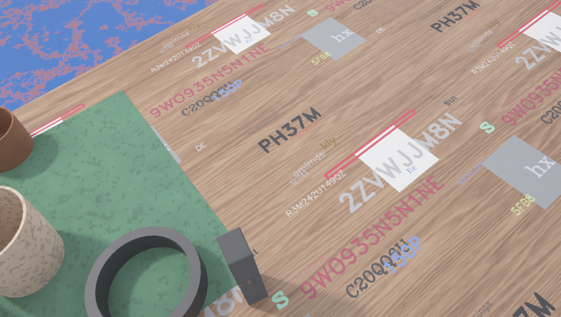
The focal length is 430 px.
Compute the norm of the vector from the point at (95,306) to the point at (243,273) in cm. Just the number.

12.9

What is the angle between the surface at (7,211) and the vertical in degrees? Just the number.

4

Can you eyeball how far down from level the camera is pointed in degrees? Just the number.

54

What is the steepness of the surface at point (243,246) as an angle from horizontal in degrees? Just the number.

1

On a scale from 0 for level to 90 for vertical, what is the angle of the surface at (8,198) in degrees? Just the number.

88

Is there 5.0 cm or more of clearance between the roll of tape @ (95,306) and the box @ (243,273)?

No.

